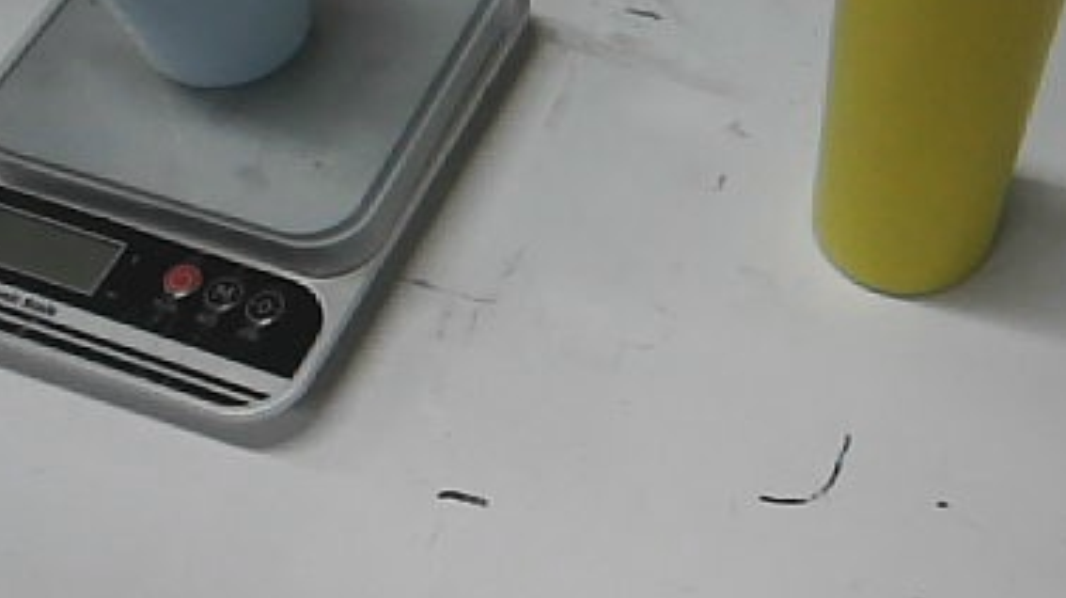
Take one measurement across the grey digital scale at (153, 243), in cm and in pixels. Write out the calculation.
Physical size ~ 14.9 cm
Edges: (28, 34), (400, 247)
Size in pixels = sqrt((400 - 28)**2 + (247 - 34)**2) = 429 px
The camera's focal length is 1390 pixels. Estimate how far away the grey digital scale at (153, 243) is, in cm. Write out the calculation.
Depth = focal length * physical size / size in pixels = 1390 * 14.9 / 429 = 48.3 cm
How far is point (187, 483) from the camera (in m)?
0.426
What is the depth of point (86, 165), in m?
0.443
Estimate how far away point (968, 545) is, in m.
0.420
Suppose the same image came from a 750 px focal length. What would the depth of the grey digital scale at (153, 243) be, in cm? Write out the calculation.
Depth = focal length * physical size / size in pixels = 750 * 14.9 / 429 = 26.0 cm
